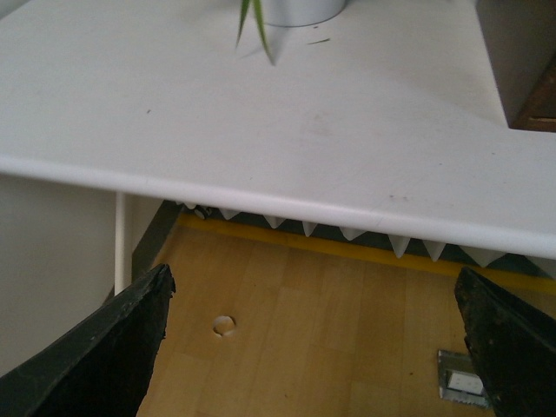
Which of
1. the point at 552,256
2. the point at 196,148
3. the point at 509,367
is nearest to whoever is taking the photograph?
the point at 509,367

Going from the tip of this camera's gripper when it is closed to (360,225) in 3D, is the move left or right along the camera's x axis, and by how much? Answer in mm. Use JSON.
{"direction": "right", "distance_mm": 57}

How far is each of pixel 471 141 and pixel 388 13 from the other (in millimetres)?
273

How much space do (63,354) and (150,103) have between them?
37.7cm

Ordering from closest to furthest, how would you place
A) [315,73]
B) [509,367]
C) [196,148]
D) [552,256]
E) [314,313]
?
[509,367], [552,256], [196,148], [315,73], [314,313]

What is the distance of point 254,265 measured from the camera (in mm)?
1199

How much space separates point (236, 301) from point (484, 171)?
3.078 feet

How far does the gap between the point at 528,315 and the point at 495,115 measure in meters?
0.327

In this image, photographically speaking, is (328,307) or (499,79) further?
(328,307)

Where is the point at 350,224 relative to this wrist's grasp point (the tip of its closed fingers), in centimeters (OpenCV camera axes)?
(4.9, -0.9, 18.2)

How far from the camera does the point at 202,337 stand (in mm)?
1046

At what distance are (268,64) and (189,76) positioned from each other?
9.8cm

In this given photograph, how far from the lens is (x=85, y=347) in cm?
6.6

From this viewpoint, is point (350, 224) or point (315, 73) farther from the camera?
point (315, 73)

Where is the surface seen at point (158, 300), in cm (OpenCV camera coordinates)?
(-3.1, 2.2, 8.9)

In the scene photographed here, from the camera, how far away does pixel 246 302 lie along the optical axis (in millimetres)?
1114

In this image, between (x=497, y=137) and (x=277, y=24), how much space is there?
321 mm

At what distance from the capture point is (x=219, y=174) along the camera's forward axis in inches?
12.48

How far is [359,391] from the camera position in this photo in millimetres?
914

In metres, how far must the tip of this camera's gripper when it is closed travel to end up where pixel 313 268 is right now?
1.089

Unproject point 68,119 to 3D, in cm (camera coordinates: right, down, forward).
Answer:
(-23.6, -10.6, 38.8)

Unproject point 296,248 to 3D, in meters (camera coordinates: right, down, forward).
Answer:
(0.067, 0.122, 1.224)

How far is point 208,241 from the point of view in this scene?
4.158 ft

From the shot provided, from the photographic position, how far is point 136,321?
0.078m

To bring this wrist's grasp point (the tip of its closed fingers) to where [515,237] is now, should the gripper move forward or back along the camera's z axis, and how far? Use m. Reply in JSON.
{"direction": "forward", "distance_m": 0.153}

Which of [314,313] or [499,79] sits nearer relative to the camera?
[499,79]

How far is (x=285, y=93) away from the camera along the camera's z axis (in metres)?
0.386
